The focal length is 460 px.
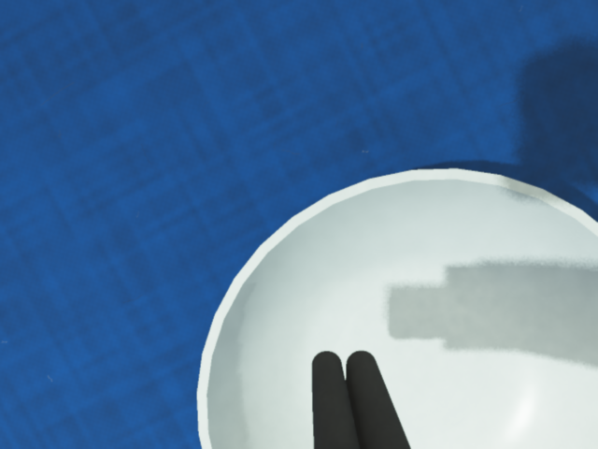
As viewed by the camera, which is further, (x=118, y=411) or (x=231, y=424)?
(x=118, y=411)

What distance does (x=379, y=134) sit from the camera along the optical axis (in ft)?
0.58

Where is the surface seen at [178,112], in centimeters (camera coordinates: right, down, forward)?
(-4.7, -4.4, 17.9)

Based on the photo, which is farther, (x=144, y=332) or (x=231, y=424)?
(x=144, y=332)

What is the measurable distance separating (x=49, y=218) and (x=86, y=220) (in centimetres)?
1.5

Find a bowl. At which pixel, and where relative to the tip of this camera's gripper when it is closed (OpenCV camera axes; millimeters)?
[430,310], offset (39, -10, 53)

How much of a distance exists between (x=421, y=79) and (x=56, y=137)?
5.71 inches

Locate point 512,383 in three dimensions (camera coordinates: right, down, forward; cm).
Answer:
(8.2, 6.1, 17.6)

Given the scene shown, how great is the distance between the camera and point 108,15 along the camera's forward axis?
0.18 m

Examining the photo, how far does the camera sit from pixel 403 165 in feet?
0.58

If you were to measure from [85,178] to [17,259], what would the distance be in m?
0.04

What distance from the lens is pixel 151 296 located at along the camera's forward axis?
18.4cm

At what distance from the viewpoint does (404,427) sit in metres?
0.18

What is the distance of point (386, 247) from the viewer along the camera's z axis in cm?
16.9

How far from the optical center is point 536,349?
6.71 inches

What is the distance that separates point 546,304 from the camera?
6.45 inches

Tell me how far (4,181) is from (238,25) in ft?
0.37
